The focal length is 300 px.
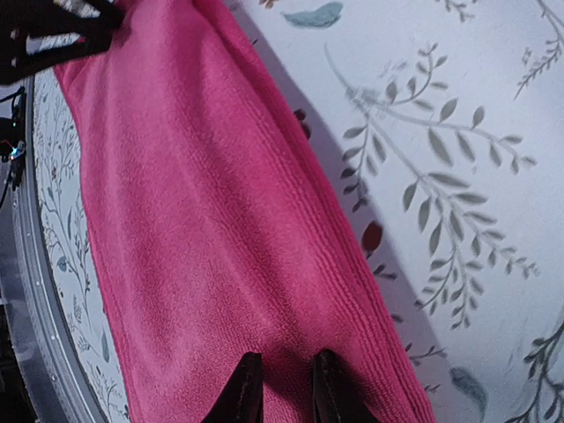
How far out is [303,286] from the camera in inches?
3.48

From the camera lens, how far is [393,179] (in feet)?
0.28

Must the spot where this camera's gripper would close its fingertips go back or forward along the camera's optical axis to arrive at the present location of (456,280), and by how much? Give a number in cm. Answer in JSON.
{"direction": "back", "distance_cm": 1.8}

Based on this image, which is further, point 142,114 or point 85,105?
point 85,105

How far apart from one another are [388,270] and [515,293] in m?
0.04

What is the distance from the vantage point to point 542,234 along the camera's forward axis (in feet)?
0.20

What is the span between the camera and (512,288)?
6.6 centimetres

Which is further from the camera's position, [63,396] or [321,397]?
[63,396]

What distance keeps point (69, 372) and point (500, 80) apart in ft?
1.32

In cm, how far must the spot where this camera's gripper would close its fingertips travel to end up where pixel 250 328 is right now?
1.8

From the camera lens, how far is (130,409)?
14.5 cm

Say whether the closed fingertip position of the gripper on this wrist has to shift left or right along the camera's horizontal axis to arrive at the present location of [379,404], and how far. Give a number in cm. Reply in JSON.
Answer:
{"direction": "right", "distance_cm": 2.9}

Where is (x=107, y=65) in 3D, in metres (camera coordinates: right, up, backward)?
(-0.117, 0.096, -0.161)

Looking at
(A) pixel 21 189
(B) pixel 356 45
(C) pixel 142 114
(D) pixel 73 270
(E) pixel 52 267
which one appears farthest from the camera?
(A) pixel 21 189

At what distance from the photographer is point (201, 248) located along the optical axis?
11.0 cm

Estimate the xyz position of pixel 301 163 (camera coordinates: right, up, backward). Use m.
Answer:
(0.006, 0.014, -0.093)

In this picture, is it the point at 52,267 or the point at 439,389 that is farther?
the point at 52,267

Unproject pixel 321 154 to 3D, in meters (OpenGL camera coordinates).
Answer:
(0.012, 0.018, -0.097)

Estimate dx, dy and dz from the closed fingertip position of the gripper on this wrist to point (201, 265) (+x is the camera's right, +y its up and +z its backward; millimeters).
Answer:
(-33, 31, -17)

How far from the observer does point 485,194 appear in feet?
0.23

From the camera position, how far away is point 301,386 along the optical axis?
0.295 ft

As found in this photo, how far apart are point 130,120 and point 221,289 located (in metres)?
0.10

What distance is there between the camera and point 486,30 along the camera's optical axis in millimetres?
68

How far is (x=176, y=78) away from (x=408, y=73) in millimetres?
89

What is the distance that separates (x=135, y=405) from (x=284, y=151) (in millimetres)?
171

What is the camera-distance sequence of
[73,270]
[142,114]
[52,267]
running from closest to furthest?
[142,114] < [73,270] < [52,267]

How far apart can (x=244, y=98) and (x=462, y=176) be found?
0.08 meters
